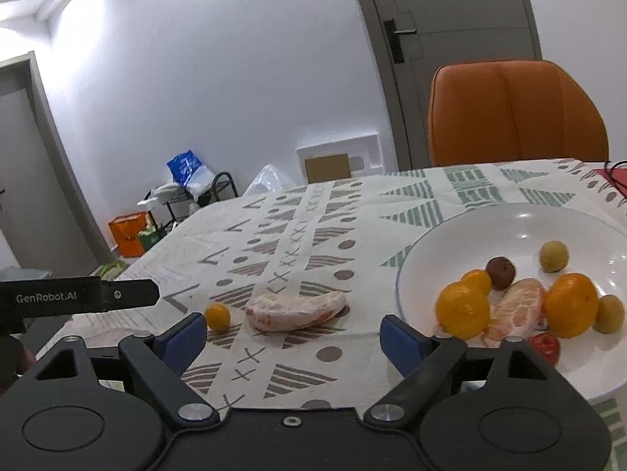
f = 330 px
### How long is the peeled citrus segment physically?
Probably 79 mm.

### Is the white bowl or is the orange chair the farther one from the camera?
The orange chair is the more distant one.

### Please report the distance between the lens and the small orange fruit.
The camera is 277 mm from the small orange fruit.

